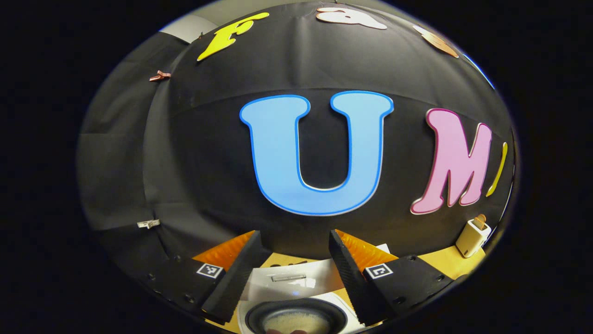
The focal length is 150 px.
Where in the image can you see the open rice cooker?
(296, 315)

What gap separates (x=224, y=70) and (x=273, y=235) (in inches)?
23.91

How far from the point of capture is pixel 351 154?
291 mm

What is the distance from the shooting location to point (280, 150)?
0.328 metres

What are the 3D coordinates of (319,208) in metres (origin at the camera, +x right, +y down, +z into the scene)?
(0.056, 0.106, 0.340)

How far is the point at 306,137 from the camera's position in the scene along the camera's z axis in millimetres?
308

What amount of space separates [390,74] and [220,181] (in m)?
0.559

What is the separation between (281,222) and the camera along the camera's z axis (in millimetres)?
393

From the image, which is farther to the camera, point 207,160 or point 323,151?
point 207,160

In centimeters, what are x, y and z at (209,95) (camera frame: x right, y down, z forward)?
(-26.5, -25.8, 34.5)

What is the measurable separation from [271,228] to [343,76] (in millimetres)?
494

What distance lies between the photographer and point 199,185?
17.32 inches

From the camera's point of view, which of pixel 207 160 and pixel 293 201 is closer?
pixel 293 201

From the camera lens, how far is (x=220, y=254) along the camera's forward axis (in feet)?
0.295

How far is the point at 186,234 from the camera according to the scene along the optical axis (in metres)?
0.433

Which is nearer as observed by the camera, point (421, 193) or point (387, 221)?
point (421, 193)

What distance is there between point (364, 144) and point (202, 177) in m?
0.485

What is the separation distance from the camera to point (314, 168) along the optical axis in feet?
1.052
